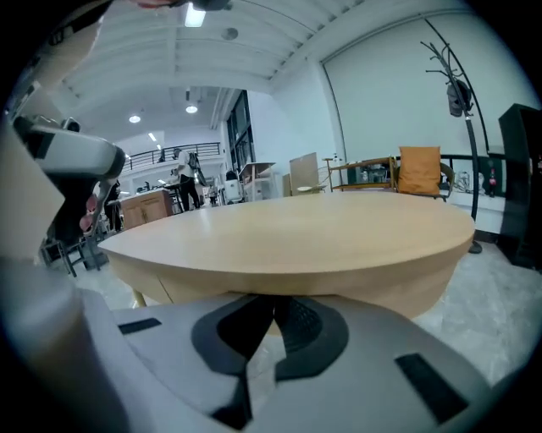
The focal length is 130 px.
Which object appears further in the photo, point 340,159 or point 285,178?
point 285,178

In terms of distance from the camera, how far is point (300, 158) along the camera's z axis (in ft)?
6.59

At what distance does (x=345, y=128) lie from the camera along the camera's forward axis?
1.39 meters

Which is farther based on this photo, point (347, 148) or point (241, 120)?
point (241, 120)

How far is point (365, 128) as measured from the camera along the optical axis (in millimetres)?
1181

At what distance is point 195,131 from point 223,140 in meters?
1.52

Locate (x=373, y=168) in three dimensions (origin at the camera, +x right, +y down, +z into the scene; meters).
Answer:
(1.288, -0.668, 1.336)

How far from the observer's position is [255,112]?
2743mm

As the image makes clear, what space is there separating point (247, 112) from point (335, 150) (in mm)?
3956

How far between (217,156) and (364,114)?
20.513 ft

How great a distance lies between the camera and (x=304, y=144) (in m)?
1.85

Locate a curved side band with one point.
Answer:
(382, 291)

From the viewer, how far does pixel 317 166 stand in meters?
1.77

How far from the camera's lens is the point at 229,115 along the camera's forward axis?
482.6 centimetres

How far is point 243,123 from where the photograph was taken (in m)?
3.96

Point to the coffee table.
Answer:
(296,237)

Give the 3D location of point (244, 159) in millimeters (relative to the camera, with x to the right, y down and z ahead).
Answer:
(-1147, -2359, 4590)

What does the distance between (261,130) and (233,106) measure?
3525mm

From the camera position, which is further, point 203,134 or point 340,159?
point 203,134
